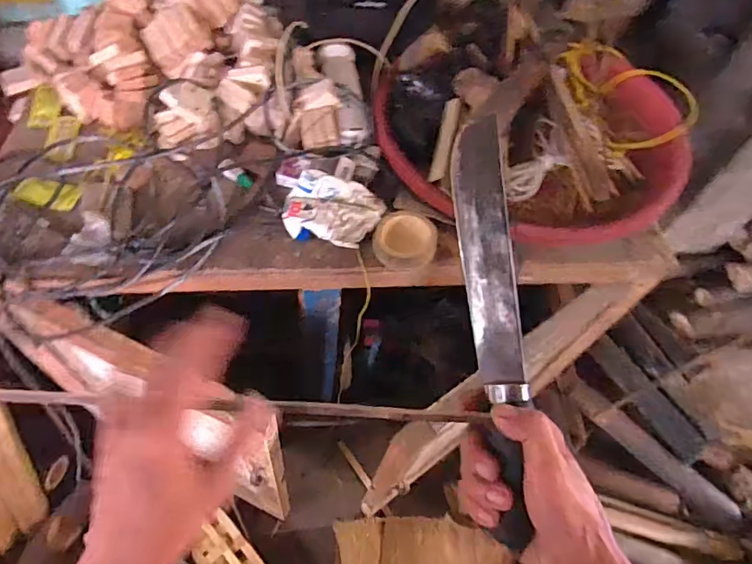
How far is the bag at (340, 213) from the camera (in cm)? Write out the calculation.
Opposite edges: (286, 196), (378, 223)
Physical size across the line of sight ~ 13.5 cm
Size in the image = sqrt((378 - 286)**2 + (223 - 196)**2) = 96 px
Focal length ~ 520 px
Depth = focal length * physical size / size in the image = 520 * 13.5 / 96 = 73.1 cm
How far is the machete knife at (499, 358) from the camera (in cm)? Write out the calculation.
Opposite edges: (470, 122), (521, 552)
Physical size across the line of sight ~ 31.7 cm
Size in the image = sqrt((521 - 470)**2 + (552 - 122)**2) = 433 px
Depth = focal length * physical size / size in the image = 520 * 31.7 / 433 = 38.1 cm
